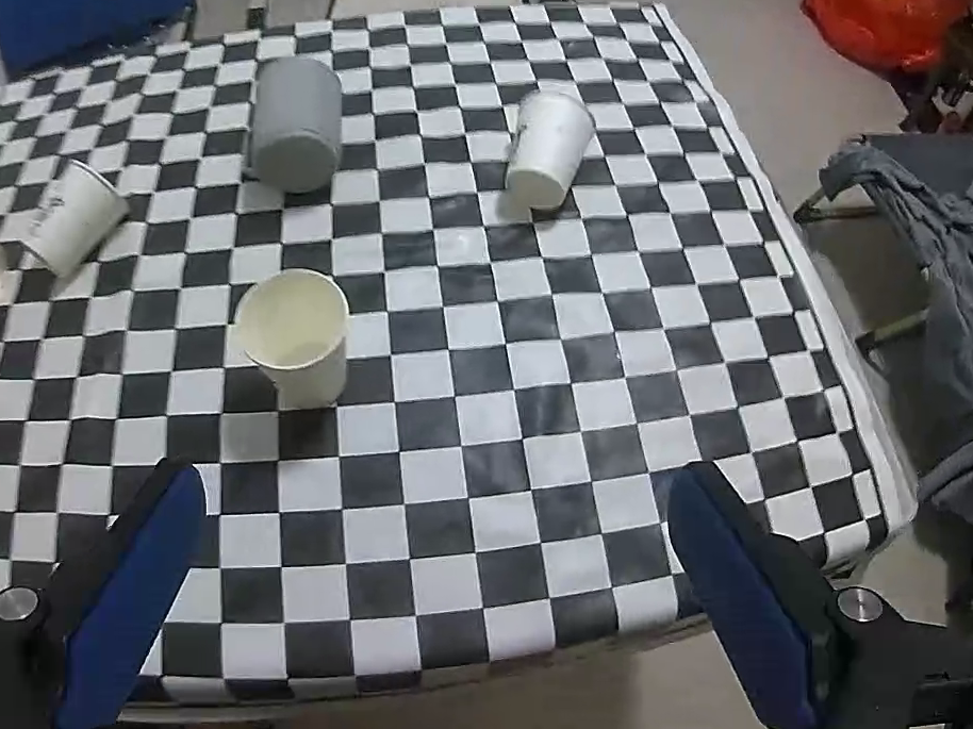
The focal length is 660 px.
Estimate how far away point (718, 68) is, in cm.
190.1
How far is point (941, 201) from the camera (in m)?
1.243
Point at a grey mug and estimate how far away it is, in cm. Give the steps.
Pixel: (294, 127)
Edges: (250, 124), (342, 124)
Apparent size = 342 - 250 = 92 px
Real size ≈ 8.2 cm
Depth = focal length * real size / apparent size = 660 * 8.2 / 92 = 58.8 cm
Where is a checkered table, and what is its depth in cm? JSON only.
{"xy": [494, 451], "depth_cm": 46.2}
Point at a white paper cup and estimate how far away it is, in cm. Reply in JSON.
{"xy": [297, 336], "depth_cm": 42.5}
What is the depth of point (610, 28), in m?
0.758
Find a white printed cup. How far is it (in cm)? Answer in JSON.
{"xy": [76, 214], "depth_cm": 51.5}
